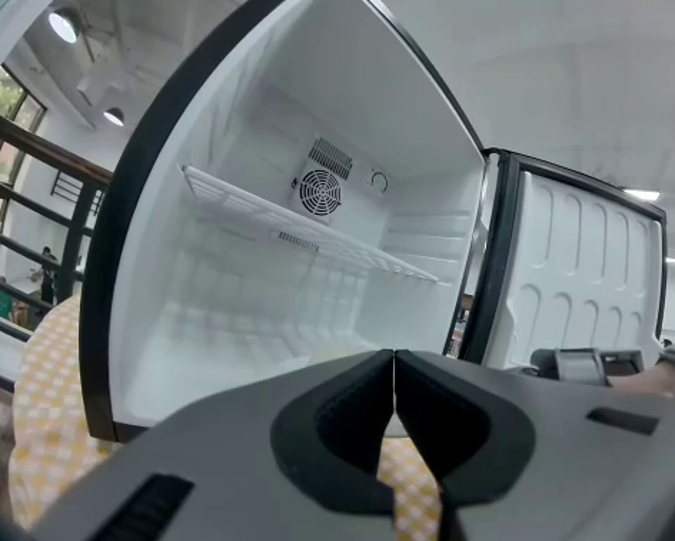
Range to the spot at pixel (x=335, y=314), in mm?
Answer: 441 mm
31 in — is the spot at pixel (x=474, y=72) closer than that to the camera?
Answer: no
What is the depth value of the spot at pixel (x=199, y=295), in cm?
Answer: 30.5 cm
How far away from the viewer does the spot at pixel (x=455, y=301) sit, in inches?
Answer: 11.9 in
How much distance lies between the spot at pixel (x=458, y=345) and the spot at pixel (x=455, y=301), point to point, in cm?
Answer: 7.2 cm
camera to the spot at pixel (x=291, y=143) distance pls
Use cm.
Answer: 33.0 cm
